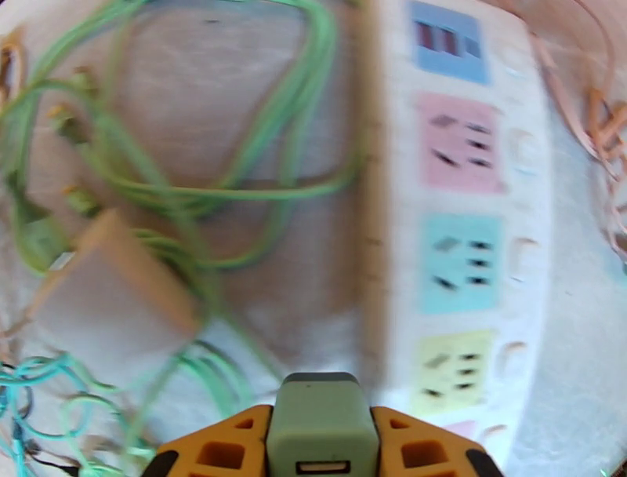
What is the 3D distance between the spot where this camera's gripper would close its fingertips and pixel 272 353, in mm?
52

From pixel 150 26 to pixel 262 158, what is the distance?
3.88 inches

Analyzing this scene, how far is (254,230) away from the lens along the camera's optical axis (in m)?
0.13

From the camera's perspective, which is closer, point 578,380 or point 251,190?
point 251,190

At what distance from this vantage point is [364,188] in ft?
0.43

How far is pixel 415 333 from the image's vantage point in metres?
0.11

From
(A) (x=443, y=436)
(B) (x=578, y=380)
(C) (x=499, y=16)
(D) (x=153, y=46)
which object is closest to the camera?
(A) (x=443, y=436)

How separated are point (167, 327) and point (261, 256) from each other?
0.05 meters

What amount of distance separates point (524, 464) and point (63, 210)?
1.075ft

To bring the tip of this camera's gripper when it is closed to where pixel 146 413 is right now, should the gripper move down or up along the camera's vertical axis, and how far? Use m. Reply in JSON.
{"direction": "down", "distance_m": 0.034}

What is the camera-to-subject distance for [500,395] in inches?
4.51

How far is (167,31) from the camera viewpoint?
0.392 feet

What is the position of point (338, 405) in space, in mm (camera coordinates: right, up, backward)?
(6, -39, -78)

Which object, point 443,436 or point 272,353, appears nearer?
point 443,436

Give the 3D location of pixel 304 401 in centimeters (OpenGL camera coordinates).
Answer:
(-0.3, -4.0, -8.2)

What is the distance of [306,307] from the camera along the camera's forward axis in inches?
5.36

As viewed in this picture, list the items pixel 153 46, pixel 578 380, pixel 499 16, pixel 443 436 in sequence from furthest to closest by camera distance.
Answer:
pixel 578 380 → pixel 153 46 → pixel 499 16 → pixel 443 436

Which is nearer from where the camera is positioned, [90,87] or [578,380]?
[90,87]

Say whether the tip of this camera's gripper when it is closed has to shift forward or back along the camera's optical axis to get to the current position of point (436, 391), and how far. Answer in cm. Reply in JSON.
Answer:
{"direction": "forward", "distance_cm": 2.1}

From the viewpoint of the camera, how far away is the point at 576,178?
13.9cm

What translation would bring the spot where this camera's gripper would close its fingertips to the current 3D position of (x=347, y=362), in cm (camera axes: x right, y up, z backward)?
(1.2, 0.0, -4.9)

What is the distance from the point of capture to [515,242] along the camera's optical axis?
0.352ft

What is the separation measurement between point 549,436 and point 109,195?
308 mm

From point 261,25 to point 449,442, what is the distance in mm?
170

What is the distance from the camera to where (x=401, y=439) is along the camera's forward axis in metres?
0.07

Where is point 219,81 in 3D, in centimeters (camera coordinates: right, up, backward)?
(-4.2, 7.3, -12.4)

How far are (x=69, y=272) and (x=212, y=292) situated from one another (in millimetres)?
64
